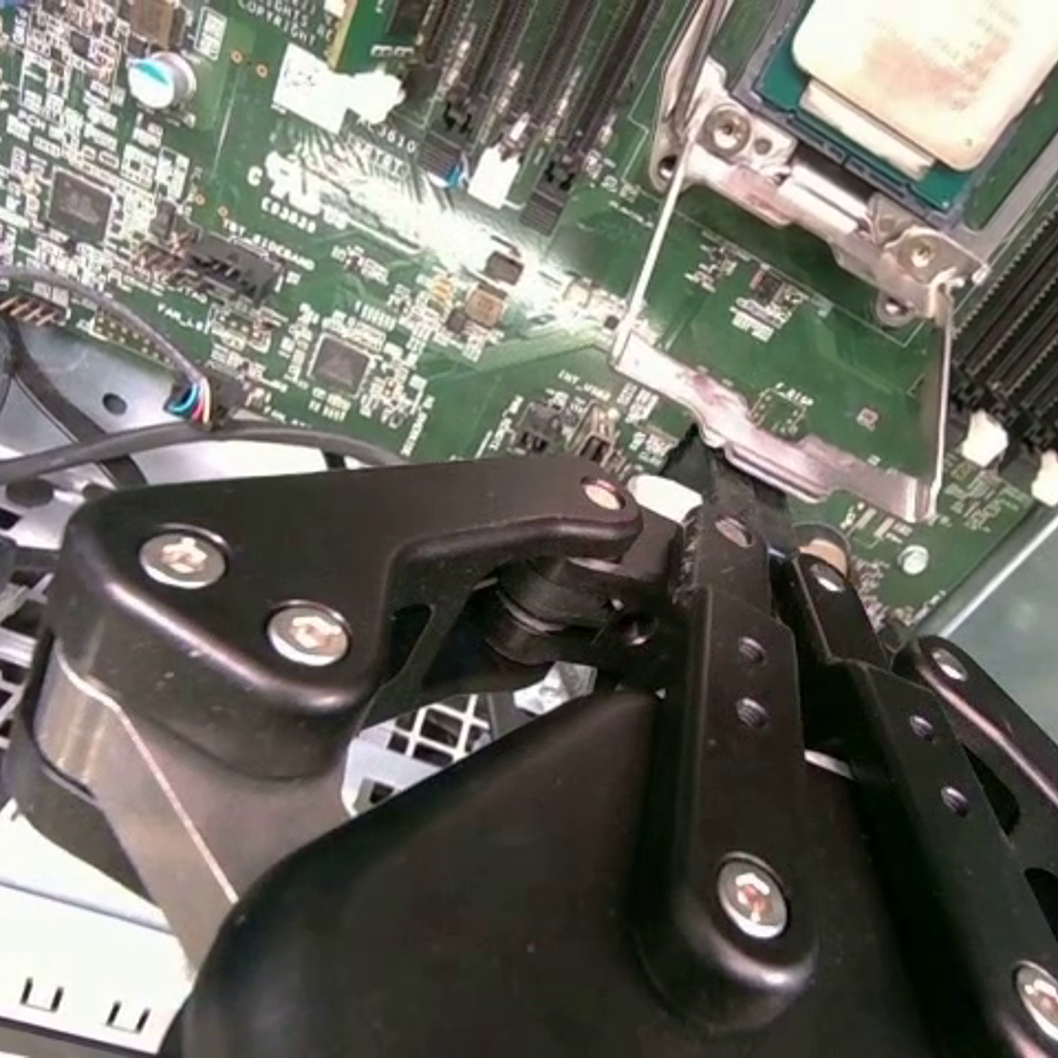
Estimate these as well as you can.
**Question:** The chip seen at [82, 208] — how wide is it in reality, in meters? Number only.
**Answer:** 0.011

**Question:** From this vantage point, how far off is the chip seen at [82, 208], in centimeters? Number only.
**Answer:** 17.7

